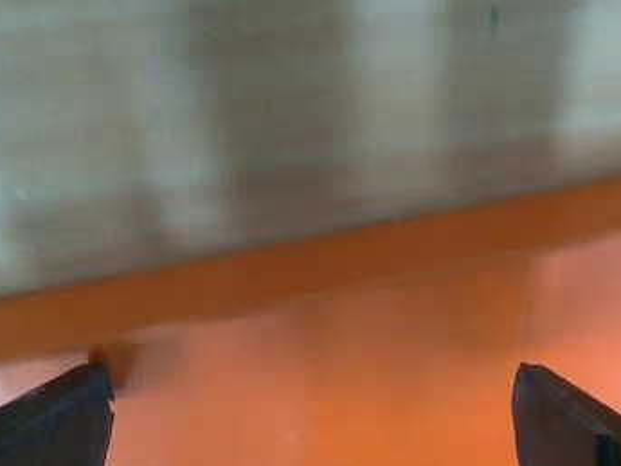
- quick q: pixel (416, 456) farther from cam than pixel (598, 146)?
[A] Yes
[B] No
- [A]
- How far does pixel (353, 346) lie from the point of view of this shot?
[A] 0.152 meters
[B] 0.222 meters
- [A]
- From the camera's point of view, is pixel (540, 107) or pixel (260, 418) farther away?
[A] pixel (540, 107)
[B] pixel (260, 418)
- [B]
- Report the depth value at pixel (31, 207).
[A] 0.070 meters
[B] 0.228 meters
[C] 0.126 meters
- [C]
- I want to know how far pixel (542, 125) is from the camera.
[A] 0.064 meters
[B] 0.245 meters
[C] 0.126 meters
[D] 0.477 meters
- [C]
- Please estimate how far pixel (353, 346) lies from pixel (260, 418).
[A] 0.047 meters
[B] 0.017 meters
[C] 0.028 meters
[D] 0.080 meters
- [C]
